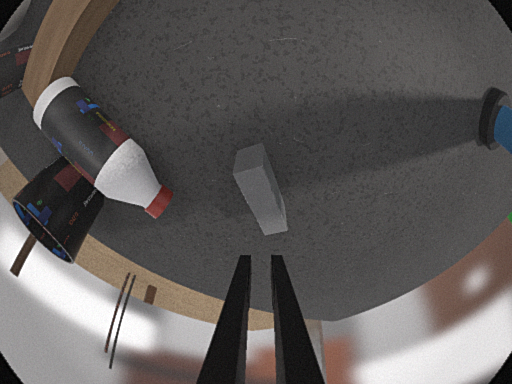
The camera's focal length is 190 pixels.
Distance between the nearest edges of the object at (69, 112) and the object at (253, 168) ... 6.6 cm
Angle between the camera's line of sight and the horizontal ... 50°
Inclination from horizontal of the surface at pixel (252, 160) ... 90°
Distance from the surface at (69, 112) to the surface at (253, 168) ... 15.3 cm
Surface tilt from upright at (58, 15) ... 90°
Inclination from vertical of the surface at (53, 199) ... 3°
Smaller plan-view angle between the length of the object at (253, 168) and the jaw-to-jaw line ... 72°
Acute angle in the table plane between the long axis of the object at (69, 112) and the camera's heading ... 40°
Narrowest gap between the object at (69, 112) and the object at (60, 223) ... 4.5 cm
